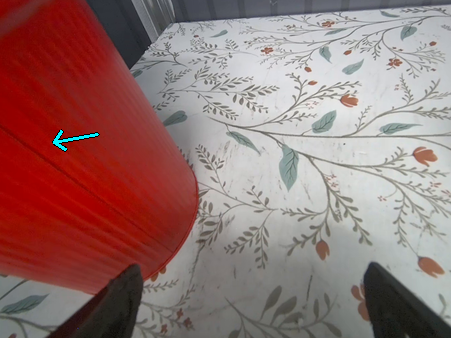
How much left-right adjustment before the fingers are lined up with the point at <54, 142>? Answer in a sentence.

It comes to 6.4 centimeters to the left.

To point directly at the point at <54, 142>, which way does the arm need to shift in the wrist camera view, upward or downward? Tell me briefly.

Up, in its own frame.

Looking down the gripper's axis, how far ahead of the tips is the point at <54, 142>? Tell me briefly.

Approximately 0.6 centimeters.

